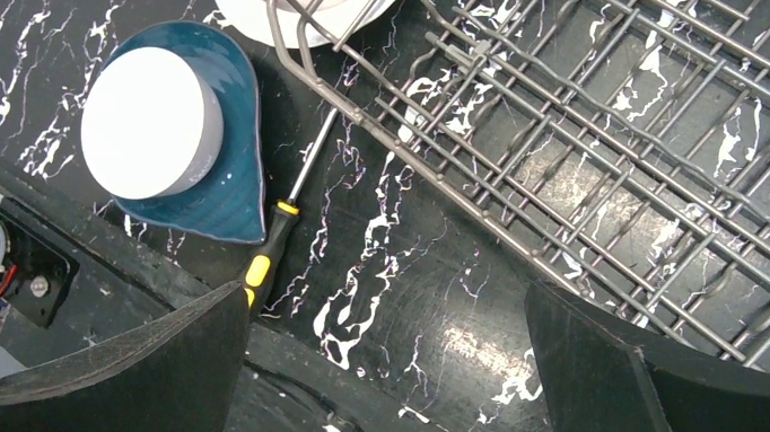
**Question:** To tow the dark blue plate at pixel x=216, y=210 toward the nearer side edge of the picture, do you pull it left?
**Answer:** yes

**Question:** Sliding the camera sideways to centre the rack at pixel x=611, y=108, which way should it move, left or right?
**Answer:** right

